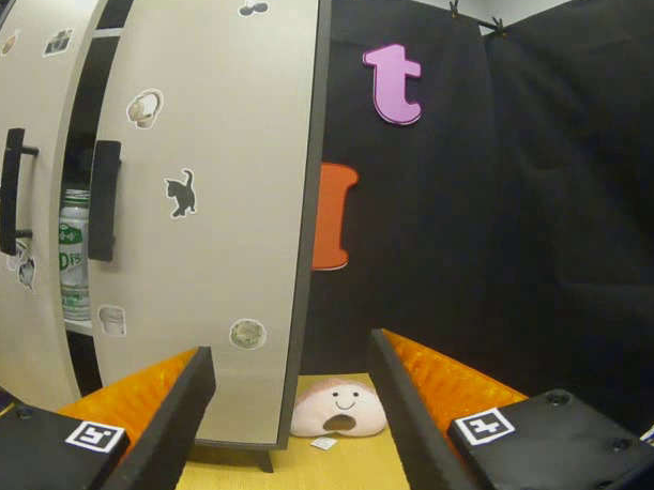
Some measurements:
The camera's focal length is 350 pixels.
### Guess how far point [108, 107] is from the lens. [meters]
0.324

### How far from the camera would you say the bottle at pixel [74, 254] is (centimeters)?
36.7

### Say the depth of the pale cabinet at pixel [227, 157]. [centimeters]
36.8

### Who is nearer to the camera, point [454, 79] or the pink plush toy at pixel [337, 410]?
pink plush toy at pixel [337, 410]

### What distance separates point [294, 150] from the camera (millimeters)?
391

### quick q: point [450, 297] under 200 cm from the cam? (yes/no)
Yes.

